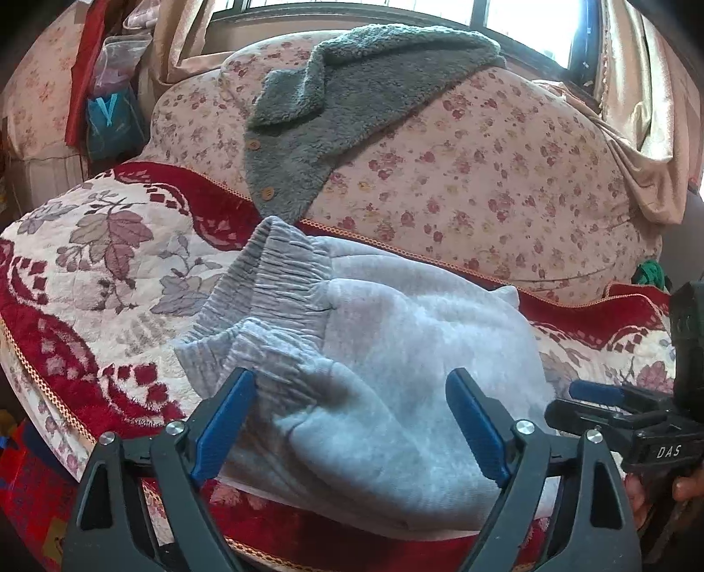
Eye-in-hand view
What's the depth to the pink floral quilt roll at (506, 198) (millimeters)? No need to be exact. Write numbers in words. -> Four hundred seventy-eight millimetres
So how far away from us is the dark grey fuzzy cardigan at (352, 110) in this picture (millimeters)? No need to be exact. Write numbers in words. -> Four hundred thirty-six millimetres
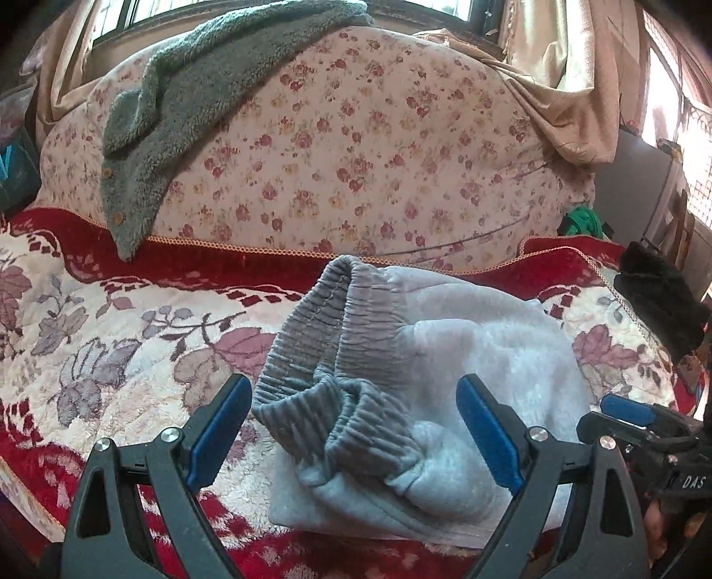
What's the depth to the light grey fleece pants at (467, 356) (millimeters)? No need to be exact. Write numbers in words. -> One hundred sixty millimetres
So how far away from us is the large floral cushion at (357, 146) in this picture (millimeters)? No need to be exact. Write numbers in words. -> Four hundred forty-eight millimetres
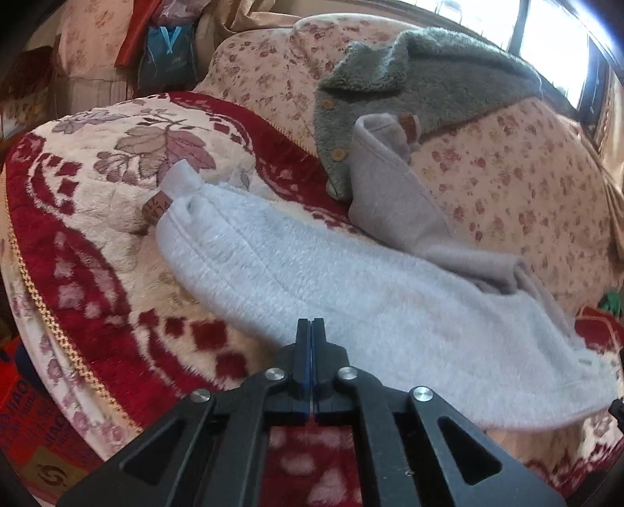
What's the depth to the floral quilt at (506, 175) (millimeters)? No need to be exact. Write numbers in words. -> Three hundred eighty-four millimetres
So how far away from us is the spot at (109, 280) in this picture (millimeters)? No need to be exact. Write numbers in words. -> One hundred seventy millimetres
